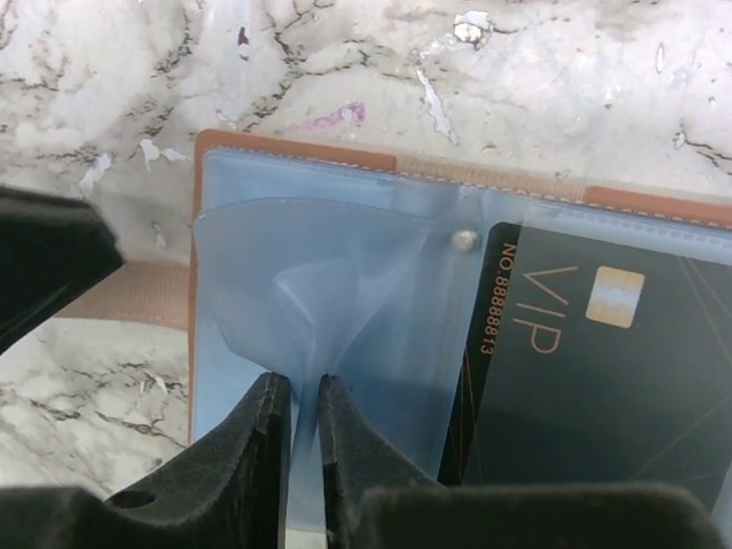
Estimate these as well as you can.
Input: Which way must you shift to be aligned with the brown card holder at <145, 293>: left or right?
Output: Left.
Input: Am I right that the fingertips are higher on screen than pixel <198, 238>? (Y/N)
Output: N.
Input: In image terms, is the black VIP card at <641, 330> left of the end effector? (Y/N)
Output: N.
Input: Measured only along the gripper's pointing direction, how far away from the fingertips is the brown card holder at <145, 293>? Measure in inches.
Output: 1.9 in.
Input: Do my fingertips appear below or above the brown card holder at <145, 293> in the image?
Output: Below.
